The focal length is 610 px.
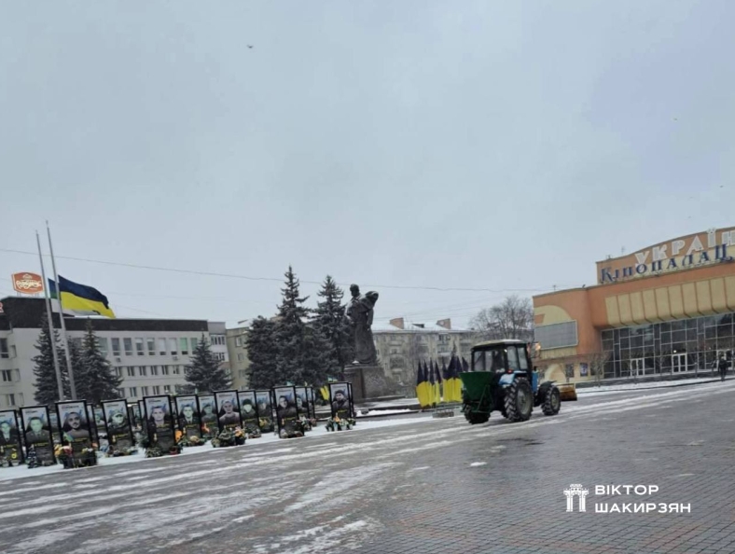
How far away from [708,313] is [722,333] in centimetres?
211

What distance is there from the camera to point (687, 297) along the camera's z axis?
57454 mm

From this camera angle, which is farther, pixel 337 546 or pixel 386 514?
pixel 386 514

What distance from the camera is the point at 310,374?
51.0m

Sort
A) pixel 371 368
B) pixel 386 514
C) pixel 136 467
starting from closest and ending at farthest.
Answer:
pixel 386 514
pixel 136 467
pixel 371 368

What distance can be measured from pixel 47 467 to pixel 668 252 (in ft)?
194

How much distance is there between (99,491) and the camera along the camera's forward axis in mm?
11124

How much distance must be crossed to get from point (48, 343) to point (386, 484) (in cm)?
5473

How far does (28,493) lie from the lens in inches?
461

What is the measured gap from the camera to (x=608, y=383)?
1949 inches

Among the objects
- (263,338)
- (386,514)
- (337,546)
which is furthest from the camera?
(263,338)

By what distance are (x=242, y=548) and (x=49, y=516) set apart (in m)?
4.42

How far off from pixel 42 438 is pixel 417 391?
50.7ft

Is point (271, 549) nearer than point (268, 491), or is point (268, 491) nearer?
point (271, 549)

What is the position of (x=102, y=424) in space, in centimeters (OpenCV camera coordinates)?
(-842, 470, 1942)

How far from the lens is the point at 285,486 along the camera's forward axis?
9.56m

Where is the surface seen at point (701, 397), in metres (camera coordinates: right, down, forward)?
(11.56, 4.18, 21.12)

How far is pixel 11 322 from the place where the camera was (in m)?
65.9

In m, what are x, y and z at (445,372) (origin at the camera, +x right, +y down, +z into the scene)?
(3.76, 4.62, 29.52)

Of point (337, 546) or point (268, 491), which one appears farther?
point (268, 491)

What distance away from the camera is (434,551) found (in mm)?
5405

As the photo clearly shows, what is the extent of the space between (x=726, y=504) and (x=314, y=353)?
153 feet

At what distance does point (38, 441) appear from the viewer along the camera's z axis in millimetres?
17404
